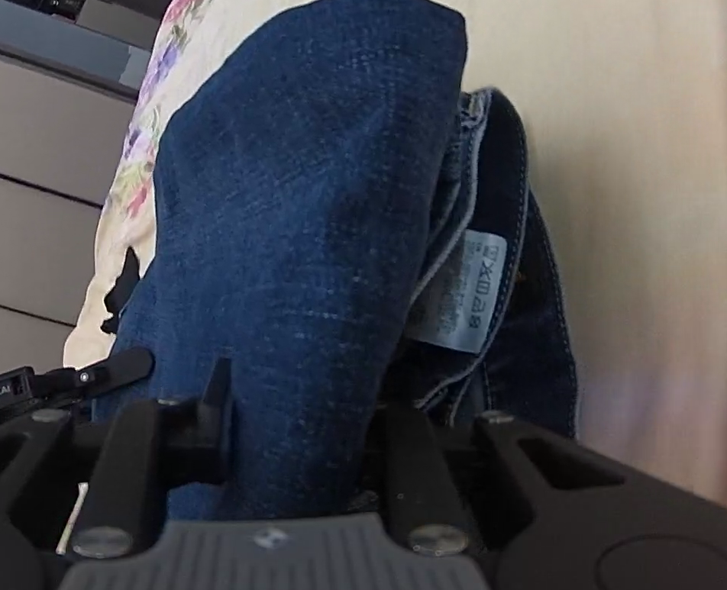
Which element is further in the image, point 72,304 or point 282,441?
point 72,304

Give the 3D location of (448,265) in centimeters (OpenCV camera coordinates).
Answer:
(2.0, -0.6, 13.2)

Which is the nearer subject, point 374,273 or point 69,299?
point 374,273

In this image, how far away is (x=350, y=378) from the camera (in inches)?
3.85

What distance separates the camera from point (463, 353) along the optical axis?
13.2 cm

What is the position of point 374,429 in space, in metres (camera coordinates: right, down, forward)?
(0.002, 0.024, 0.102)

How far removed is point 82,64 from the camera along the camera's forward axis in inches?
151.97

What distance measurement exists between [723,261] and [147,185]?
71.6 centimetres

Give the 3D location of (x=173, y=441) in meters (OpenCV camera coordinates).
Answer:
(-0.032, 0.026, 0.092)

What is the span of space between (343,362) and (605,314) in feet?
0.352

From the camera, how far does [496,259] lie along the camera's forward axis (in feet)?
0.435

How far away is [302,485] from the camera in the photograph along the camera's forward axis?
9.6 cm

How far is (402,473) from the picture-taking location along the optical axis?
3.07 inches

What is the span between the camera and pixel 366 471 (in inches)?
3.90

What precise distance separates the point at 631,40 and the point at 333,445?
17.2 cm

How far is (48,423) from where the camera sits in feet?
0.273

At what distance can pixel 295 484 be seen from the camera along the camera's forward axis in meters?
0.096

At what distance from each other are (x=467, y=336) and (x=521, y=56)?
0.151 meters

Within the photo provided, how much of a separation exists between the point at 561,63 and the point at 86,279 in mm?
1927

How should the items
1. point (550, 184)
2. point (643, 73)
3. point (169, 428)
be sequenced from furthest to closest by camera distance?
point (550, 184) → point (643, 73) → point (169, 428)

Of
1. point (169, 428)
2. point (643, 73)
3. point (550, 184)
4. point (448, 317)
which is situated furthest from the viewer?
point (550, 184)

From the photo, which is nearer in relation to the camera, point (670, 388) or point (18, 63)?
point (670, 388)

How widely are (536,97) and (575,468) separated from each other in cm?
17.0
